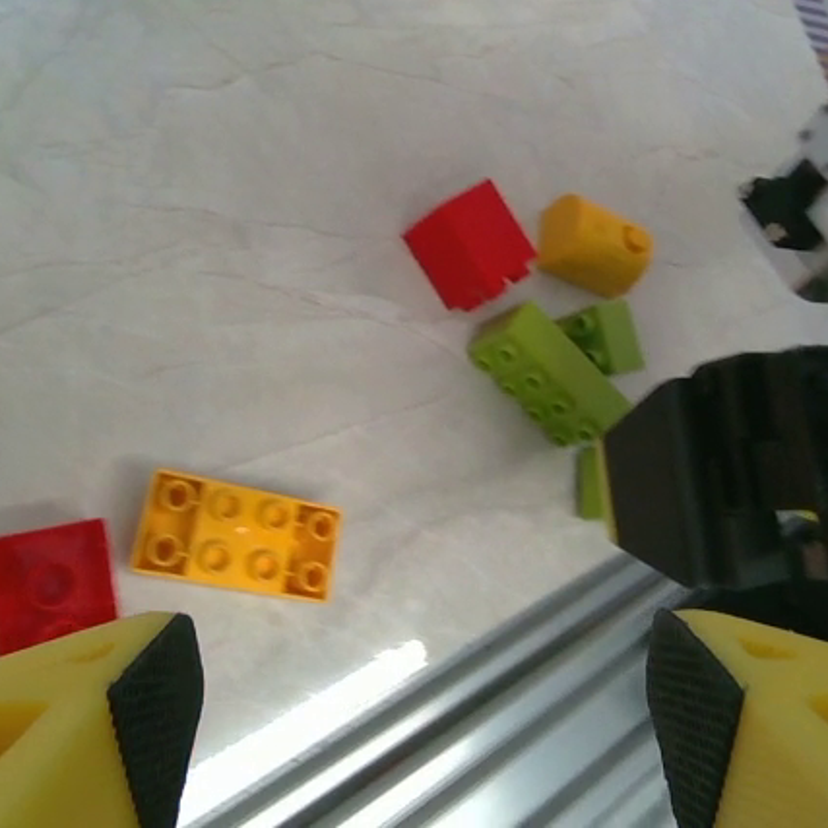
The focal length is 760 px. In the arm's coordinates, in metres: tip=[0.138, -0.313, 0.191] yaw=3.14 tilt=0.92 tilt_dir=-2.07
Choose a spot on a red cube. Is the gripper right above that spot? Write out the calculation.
Red cube: at (47, 576)
Going straight down, the gripper lands at: (124, 632)
Offset right in the image ≈ -0.026 m
Offset up in the image ≈ 0.015 m
Image right, in the arm's axes = (cos(yaw), sin(yaw)) = (cos(3.14), sin(3.14)) = (-1.000, 0.002)
Image up, in the arm's axes = (-sin(yaw), cos(yaw)) = (-0.002, -1.000)
Move = offset right * image right + offset up * image up = -0.026 * (-1.000, 0.002) + 0.015 * (-0.002, -1.000) = (0.026, -0.015) m
New position = tip + move = (0.138, -0.313) + (0.026, -0.015) = (0.164, -0.328) m
Length of the move = sqrt(0.026^2 + (-0.015)^2) = 0.030 m
Lined up (within 0.02 m)? 0.030 >= 0.02, so no
